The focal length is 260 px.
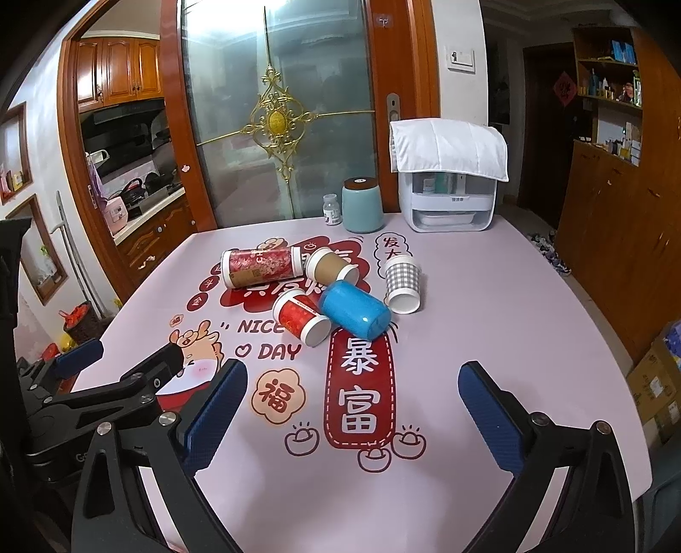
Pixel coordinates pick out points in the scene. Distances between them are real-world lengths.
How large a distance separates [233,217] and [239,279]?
487 millimetres

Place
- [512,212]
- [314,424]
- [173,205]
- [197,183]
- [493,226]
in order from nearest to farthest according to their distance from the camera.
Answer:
1. [314,424]
2. [493,226]
3. [197,183]
4. [173,205]
5. [512,212]

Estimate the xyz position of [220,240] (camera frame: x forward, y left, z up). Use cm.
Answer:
(76.6, 43.1, 16.6)

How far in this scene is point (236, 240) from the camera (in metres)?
0.754

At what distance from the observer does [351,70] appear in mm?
566

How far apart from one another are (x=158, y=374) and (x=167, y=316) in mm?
501

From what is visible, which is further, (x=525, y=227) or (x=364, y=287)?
(x=525, y=227)

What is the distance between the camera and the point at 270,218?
88.2 cm

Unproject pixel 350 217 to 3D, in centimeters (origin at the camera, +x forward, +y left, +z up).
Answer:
(68.0, 0.3, 19.8)

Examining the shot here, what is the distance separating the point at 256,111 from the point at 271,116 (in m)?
0.059

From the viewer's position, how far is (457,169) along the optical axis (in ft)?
1.735

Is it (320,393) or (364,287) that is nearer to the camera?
(320,393)

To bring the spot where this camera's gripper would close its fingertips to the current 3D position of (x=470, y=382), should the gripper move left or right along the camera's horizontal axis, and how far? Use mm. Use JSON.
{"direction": "right", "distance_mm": 52}

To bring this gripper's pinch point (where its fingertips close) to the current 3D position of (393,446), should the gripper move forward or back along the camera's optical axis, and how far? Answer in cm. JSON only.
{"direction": "forward", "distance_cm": 14.4}

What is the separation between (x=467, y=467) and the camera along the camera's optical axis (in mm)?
236

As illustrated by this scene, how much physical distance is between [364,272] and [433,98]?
0.556 m

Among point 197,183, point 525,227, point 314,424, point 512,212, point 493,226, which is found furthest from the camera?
point 512,212

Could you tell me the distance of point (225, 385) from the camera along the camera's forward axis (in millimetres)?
91

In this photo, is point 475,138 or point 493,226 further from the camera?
point 493,226

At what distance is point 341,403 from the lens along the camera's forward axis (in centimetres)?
32.8

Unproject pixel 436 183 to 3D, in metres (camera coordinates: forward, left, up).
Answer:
(0.604, -0.216, 0.277)

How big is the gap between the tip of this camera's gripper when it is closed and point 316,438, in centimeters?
22.2

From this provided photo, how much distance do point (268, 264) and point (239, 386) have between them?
0.435 meters

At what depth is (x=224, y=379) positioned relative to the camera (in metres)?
0.093

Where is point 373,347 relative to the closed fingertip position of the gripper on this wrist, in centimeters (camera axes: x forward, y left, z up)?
(26.8, -3.3, -5.0)

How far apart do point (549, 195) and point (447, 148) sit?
9.122 ft

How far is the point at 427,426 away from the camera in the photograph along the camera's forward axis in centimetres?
28.8
